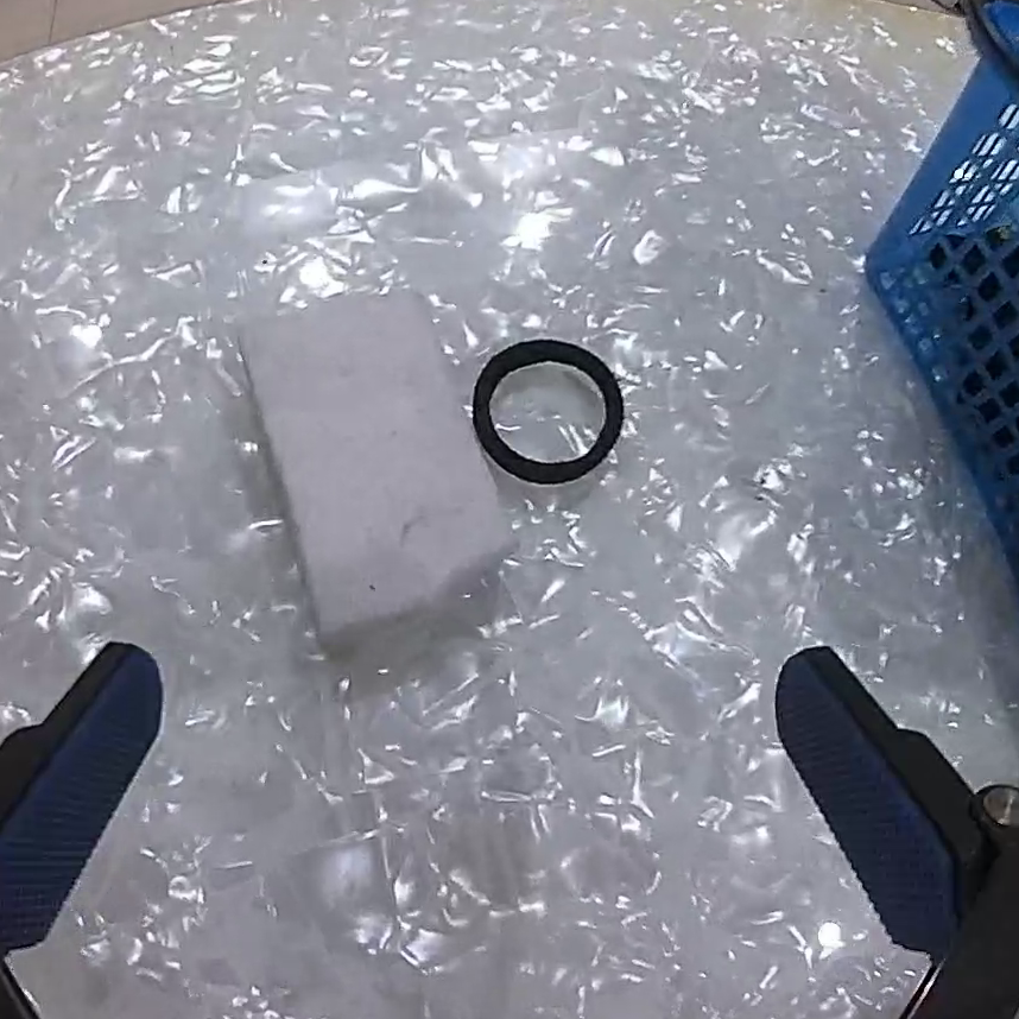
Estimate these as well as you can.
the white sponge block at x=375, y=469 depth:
19 cm
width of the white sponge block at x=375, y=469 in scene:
5 cm
